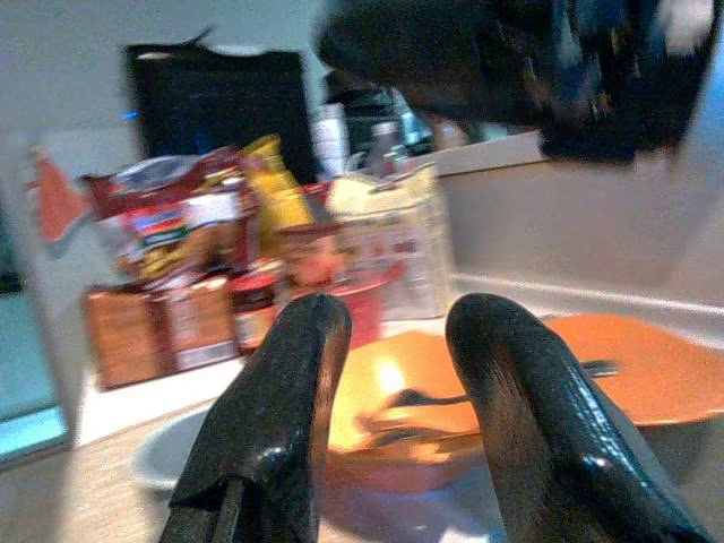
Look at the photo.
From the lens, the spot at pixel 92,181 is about 0.558 m away.
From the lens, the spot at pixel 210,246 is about 0.593 m away.
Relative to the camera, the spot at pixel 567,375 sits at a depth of 0.066 m.
